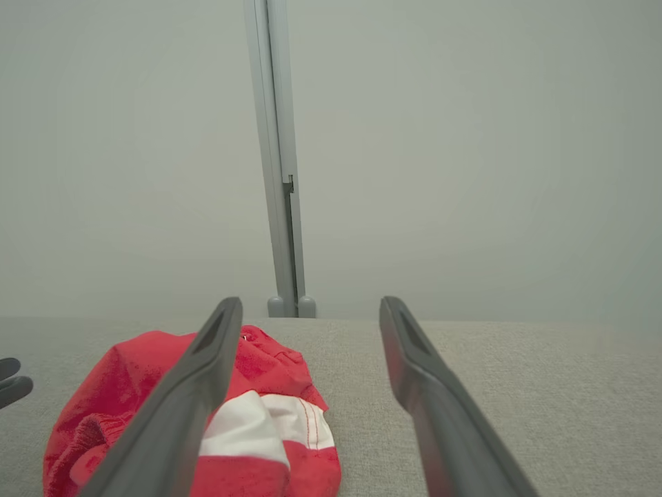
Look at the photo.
### What's the spatial distance between the grey upright post at (276,172) and pixel (503,83)? A rough figure will do.
42 cm

### I'd like the distance from the camera to the grey upright post at (276,172). A rough figure will do.
69 cm

### How far off is pixel (67,36) from whoever took this picture? A rough figure will do.
62 cm

### What's the depth to pixel (599,400)? A rough figure will do.
27 cm

### For pixel (638,471) and pixel (503,83), which is farther from the camera?
pixel (503,83)

### Pixel (276,467) vs pixel (654,157): is the first one nearer the camera?
yes

### Say the depth of pixel (586,382). A rough figure will do.
29 cm

### How far from pixel (67,36) is pixel (599,400)? A rough figure will do.
95 cm

